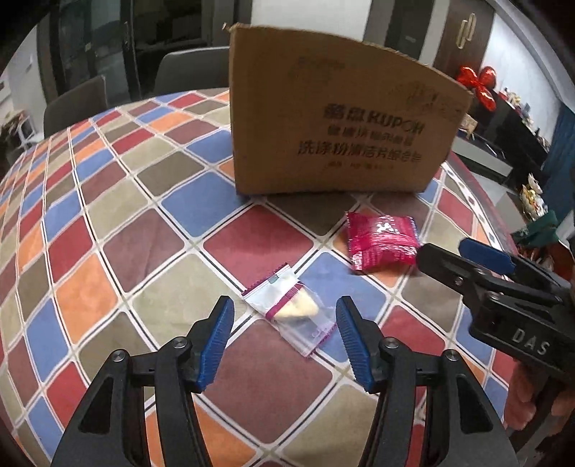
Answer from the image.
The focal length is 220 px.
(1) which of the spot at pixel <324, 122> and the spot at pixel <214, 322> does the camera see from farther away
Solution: spot at pixel <324, 122>
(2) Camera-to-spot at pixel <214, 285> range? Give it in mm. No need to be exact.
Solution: 154
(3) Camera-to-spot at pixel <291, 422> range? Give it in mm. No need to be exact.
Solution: 106
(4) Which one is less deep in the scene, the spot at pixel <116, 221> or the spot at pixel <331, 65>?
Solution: spot at pixel <331, 65>
